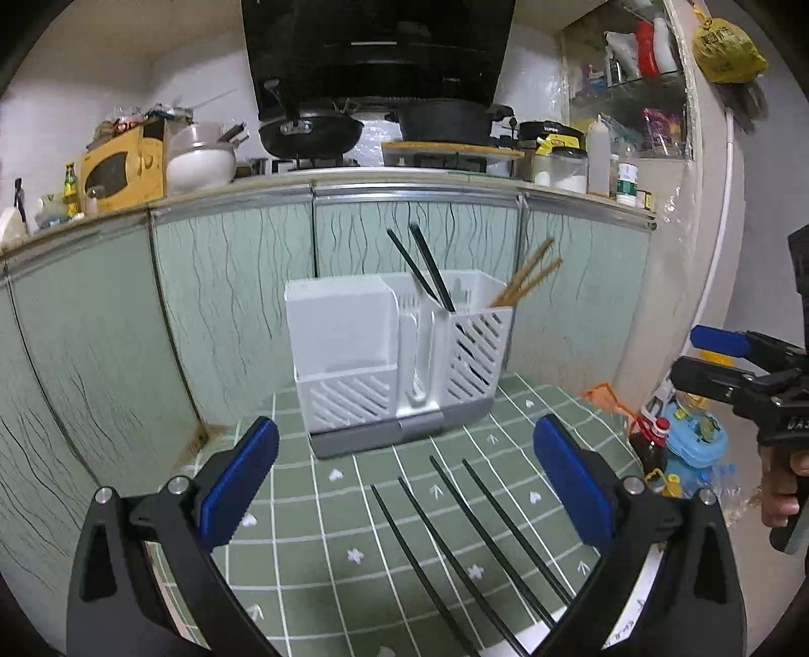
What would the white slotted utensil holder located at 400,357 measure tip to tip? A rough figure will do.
Roughly 24 centimeters at its longest.
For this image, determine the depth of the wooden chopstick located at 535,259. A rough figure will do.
About 29 centimeters.
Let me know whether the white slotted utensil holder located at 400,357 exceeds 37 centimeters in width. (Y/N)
N.
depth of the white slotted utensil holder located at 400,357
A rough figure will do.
That's 32 centimeters.
